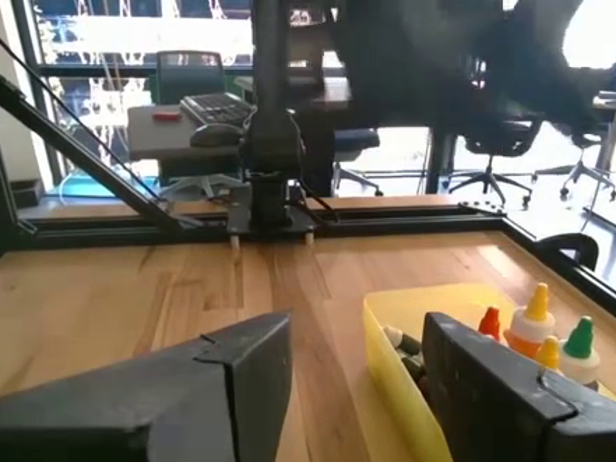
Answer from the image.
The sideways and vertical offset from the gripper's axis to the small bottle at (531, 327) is 13.4cm to the right and 10.2cm down.
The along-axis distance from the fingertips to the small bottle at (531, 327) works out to 17.8cm.
